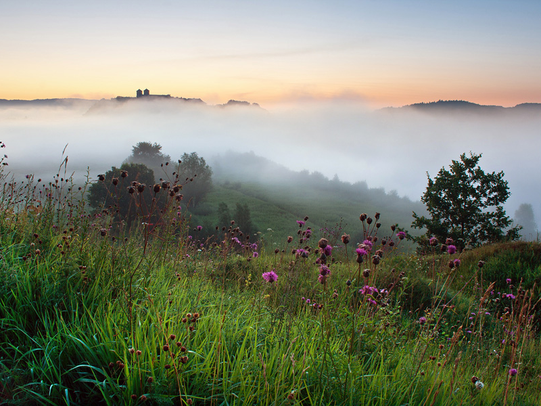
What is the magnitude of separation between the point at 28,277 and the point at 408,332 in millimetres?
3783

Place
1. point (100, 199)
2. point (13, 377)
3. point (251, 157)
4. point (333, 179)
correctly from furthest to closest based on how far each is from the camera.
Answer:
point (251, 157)
point (333, 179)
point (100, 199)
point (13, 377)

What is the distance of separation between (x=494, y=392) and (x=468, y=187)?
57.9 ft

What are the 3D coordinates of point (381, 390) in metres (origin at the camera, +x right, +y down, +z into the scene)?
(0.67, 1.13, 2.07)

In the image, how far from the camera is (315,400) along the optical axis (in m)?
1.86

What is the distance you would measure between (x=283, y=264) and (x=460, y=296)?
362cm

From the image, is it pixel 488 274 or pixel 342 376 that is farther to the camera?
pixel 488 274

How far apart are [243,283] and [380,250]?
3.58m

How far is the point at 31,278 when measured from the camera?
9.47ft

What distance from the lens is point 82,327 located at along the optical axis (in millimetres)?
2475

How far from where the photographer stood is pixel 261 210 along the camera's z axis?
42.6 m

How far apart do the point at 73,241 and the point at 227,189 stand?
5054 cm

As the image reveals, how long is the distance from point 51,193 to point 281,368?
12.5ft

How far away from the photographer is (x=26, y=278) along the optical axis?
2845 millimetres

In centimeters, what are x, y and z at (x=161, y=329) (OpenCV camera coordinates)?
(-69, 80, 214)

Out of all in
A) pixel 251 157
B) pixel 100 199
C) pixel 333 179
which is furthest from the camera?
pixel 251 157

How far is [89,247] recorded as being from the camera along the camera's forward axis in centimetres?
332

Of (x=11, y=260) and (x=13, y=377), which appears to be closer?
(x=13, y=377)

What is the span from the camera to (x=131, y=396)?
1688 mm

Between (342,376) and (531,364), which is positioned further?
(531,364)

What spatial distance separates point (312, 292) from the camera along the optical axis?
15.2ft

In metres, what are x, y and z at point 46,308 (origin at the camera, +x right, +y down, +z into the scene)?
(-1.76, 0.83, 2.69)

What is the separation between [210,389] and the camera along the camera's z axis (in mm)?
1993
